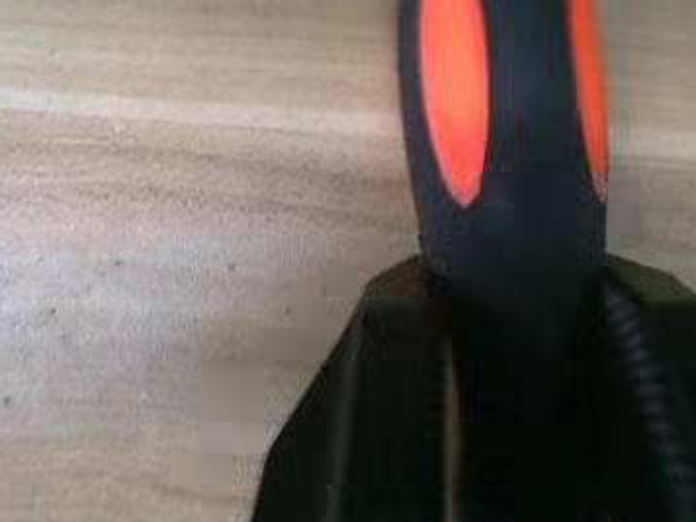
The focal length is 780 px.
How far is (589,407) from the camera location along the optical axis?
8.7 cm

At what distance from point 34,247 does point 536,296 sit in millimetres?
71

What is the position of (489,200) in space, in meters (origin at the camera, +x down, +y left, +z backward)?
(-0.007, -0.016, -0.086)

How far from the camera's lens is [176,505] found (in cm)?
11.1

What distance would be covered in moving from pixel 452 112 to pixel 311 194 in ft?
0.099

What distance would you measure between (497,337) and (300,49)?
5.3 centimetres

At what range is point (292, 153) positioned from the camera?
0.113 m

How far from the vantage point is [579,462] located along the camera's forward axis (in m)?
0.088

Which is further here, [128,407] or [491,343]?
[128,407]

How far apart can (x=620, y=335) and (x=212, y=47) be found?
7.3 centimetres

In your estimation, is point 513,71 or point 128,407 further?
point 128,407

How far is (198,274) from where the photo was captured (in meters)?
0.113

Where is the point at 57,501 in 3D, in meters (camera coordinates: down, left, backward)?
(0.032, 0.039, -0.112)

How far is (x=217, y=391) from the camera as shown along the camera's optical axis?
0.111 m

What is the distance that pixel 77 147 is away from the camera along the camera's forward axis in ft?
0.378

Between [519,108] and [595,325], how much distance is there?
0.085 feet

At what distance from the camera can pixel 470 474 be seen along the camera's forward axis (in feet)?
0.306

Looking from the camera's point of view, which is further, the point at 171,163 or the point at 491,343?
the point at 171,163

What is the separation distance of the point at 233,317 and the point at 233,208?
1.5 centimetres

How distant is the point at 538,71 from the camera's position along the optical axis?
85 mm

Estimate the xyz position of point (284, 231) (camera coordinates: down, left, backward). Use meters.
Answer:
(-0.004, 0.009, -0.112)
